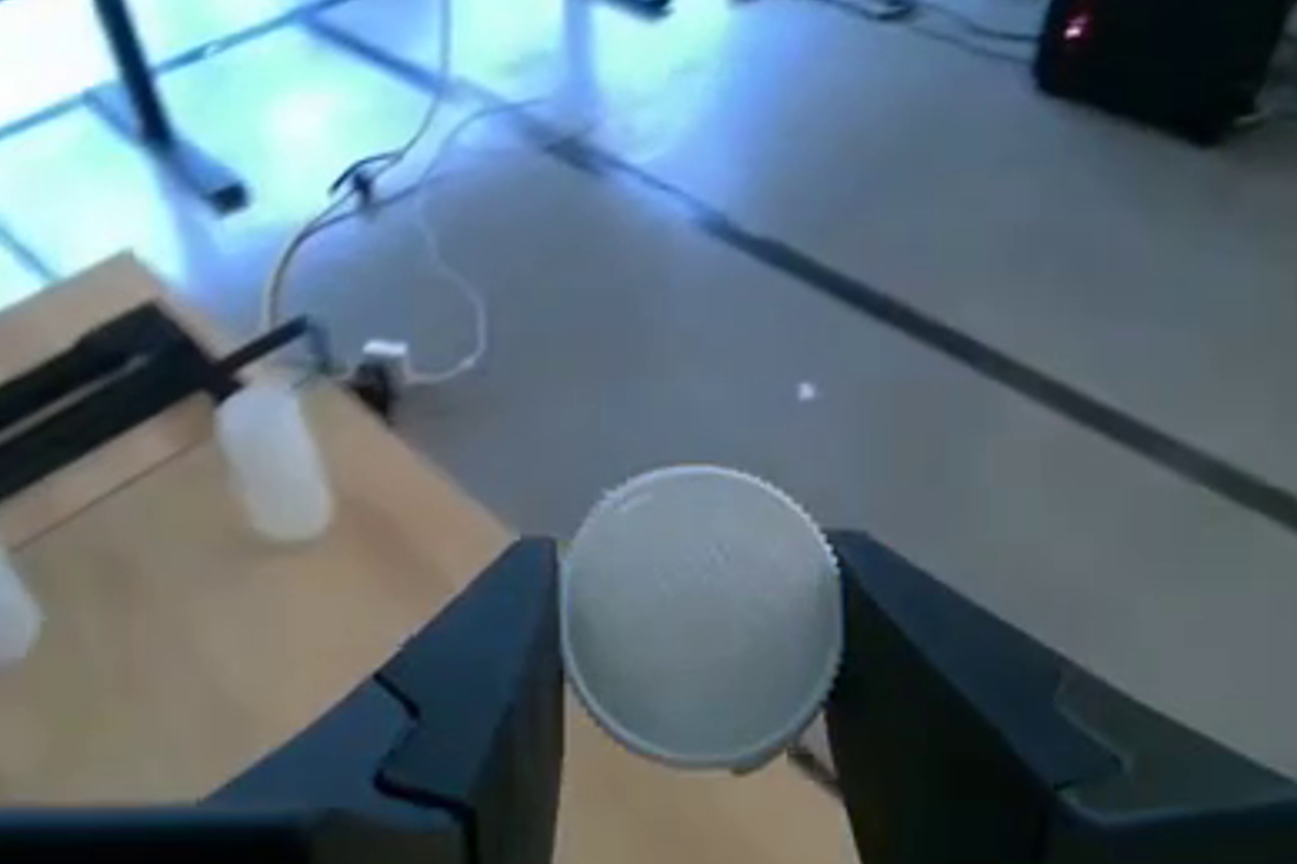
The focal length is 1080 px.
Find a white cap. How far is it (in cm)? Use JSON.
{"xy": [698, 612], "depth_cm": 9.5}
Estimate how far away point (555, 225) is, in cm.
232.5
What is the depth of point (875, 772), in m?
0.085
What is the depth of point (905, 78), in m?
2.723
